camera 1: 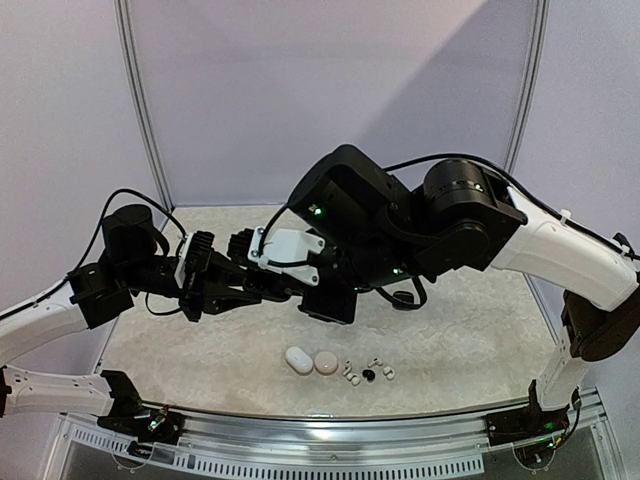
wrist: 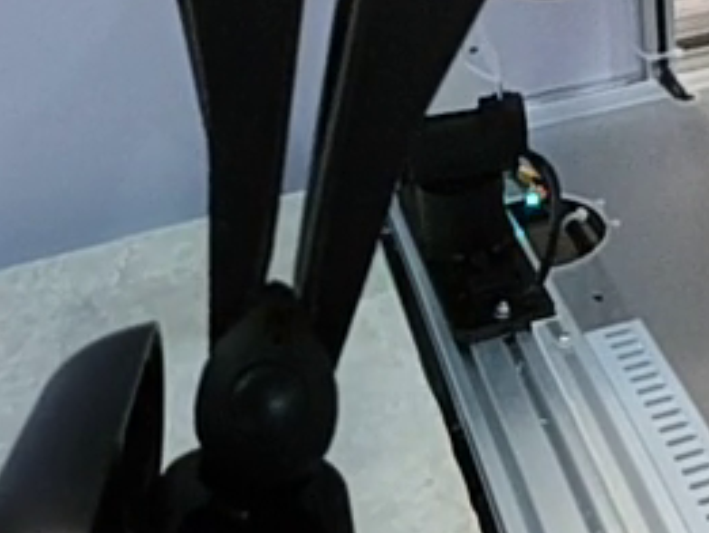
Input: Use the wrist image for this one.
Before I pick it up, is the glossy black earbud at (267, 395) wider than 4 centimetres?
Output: no
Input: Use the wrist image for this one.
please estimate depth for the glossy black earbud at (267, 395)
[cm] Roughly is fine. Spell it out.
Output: ten centimetres
